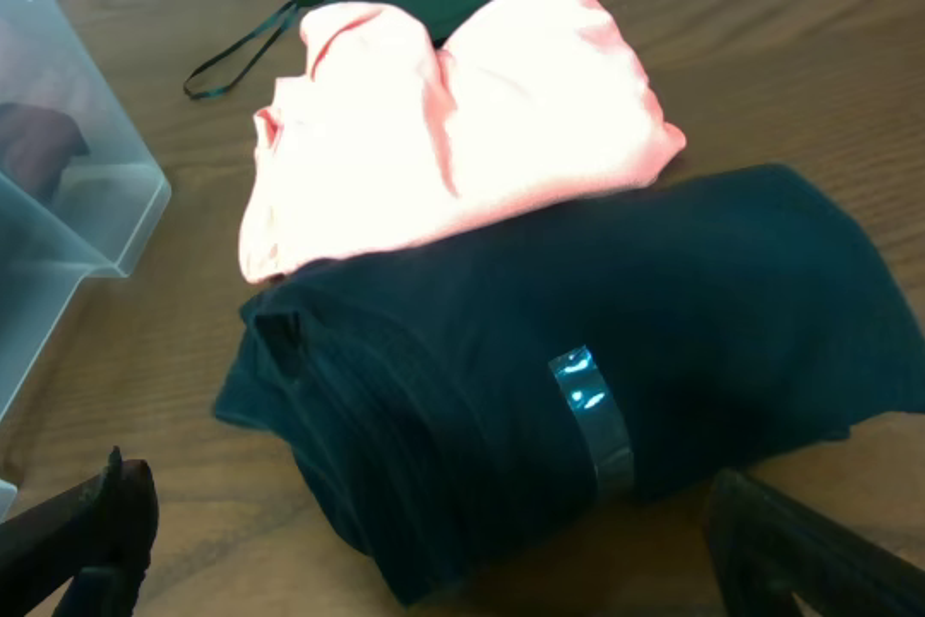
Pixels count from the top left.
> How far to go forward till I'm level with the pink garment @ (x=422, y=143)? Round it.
16 centimeters
